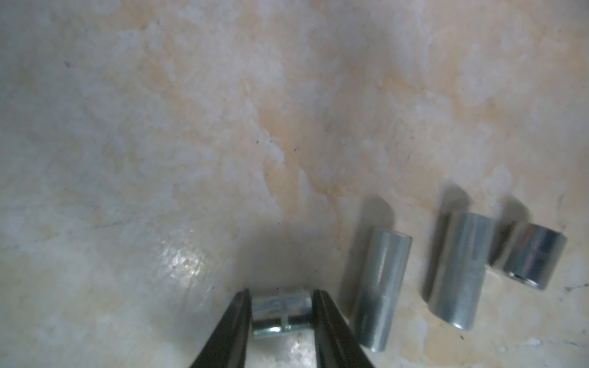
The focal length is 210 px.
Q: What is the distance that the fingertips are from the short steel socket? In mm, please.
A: 9
